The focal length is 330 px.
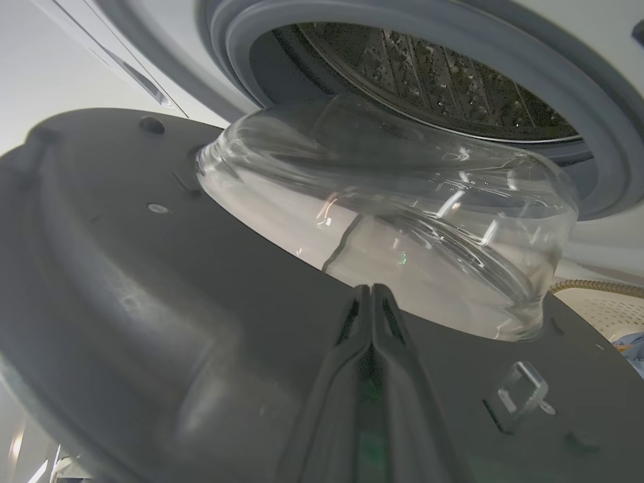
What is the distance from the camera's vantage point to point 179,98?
0.382 metres

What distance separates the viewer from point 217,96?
360 millimetres

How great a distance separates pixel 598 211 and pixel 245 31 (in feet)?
0.920

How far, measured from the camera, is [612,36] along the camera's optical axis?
0.084m

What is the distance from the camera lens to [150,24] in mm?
254

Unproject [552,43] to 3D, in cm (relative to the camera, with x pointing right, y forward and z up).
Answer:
(7.7, 10.0, 6.6)

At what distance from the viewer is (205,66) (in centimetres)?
29.8

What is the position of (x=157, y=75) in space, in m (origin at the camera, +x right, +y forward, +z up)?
(-0.158, 0.332, 0.161)

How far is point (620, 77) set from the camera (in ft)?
0.321

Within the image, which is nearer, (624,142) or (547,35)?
(547,35)

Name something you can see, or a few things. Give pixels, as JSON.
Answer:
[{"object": "clear glass bowl", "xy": [402, 221]}]

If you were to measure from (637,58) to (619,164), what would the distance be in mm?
87

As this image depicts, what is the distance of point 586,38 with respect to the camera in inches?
3.50

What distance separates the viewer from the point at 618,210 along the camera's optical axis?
213mm

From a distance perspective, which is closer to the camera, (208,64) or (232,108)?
(208,64)

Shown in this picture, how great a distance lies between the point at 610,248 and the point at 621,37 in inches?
11.88

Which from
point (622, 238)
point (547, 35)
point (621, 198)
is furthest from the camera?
point (622, 238)

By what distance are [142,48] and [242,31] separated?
12.6 cm
